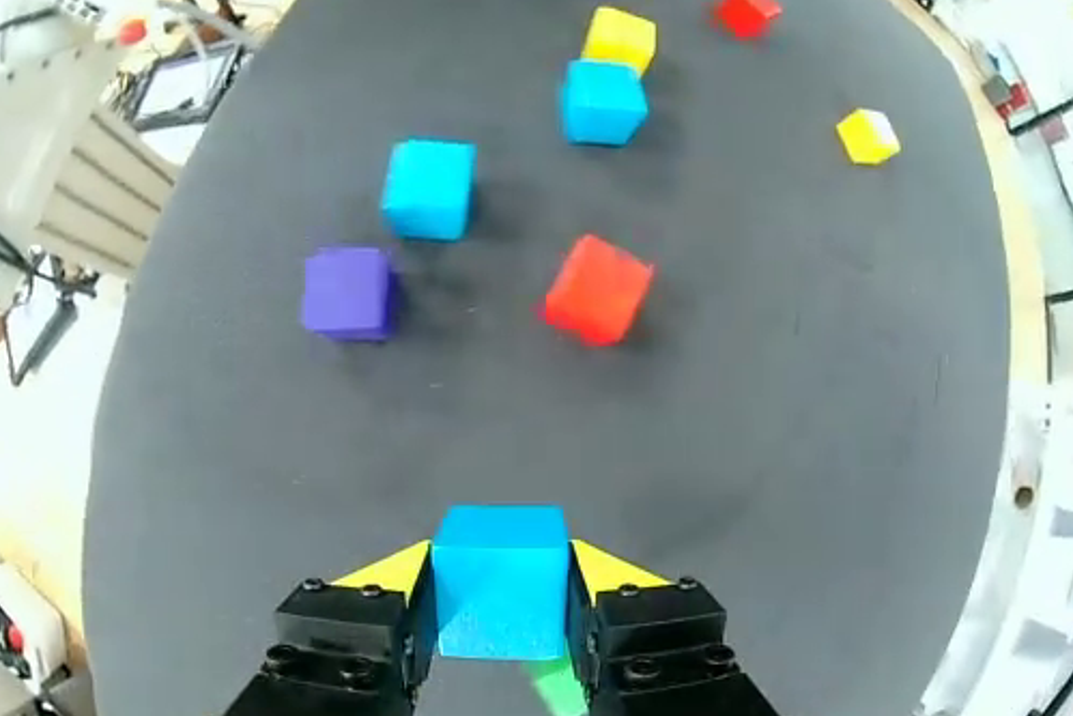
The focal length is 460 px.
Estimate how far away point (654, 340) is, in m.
0.193
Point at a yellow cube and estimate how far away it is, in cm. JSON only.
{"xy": [620, 37], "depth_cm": 16.9}
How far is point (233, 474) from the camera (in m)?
0.172
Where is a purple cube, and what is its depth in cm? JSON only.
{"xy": [347, 299], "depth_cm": 15.1}
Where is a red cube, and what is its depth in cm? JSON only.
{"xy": [596, 295], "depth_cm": 16.0}
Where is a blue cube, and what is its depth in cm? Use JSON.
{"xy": [428, 183], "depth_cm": 15.5}
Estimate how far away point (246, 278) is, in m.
0.176
